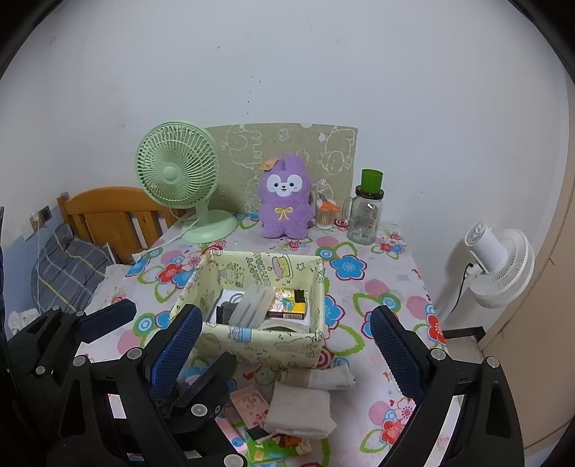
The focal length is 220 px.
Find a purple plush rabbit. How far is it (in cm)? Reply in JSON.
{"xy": [286, 213], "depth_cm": 54.6}
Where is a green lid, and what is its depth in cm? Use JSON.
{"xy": [372, 179], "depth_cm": 46.7}
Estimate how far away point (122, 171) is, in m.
0.663
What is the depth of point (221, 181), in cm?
66.2
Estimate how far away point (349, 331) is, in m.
0.342
